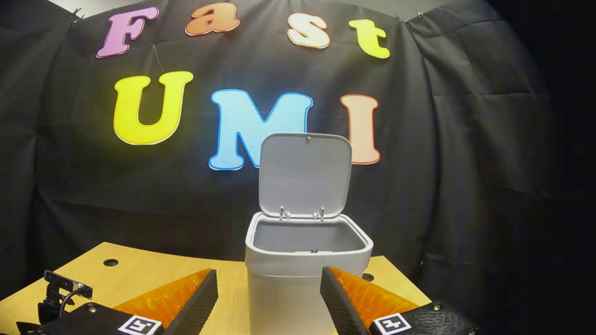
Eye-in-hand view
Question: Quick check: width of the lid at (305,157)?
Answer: 198 mm.

